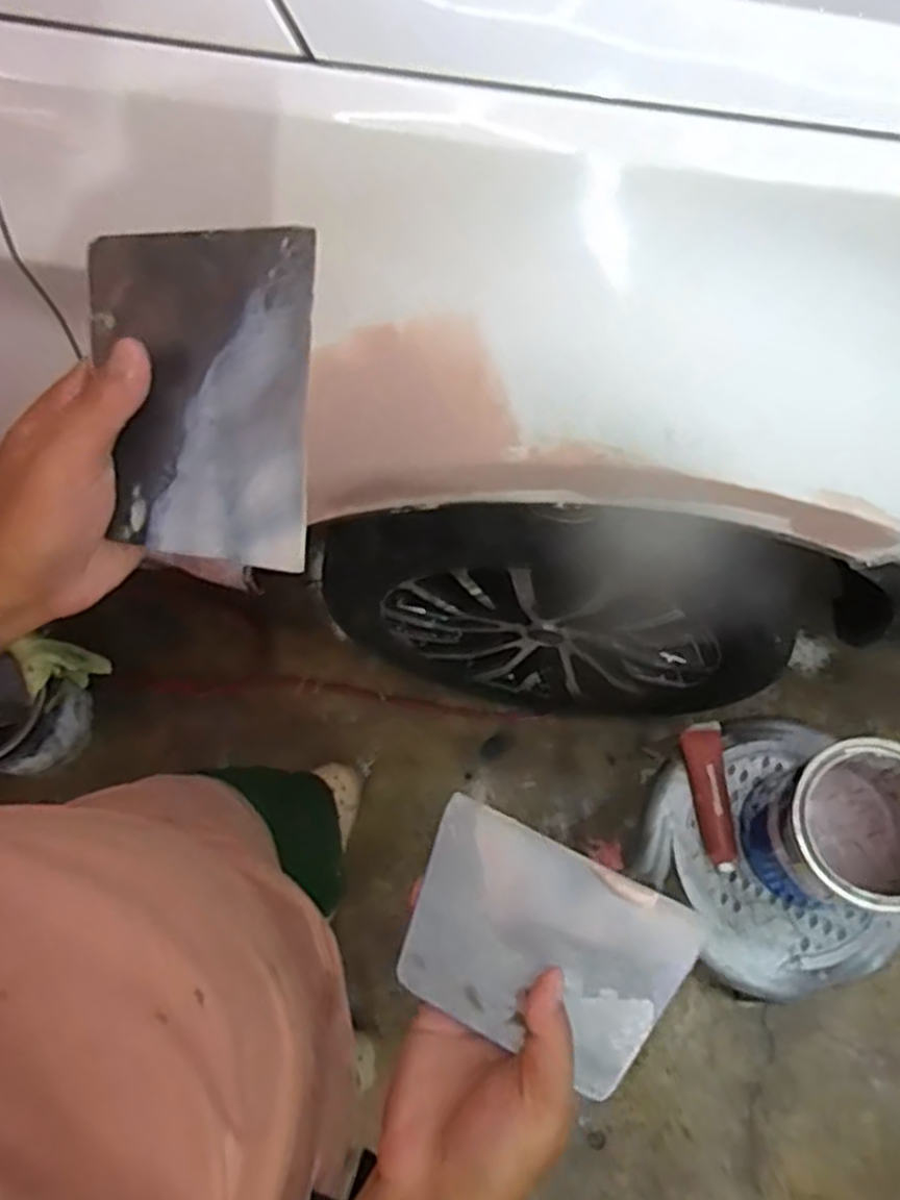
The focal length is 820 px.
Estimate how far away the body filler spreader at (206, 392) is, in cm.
35.5
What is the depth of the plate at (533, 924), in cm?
41.5
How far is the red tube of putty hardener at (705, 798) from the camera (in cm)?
100.9
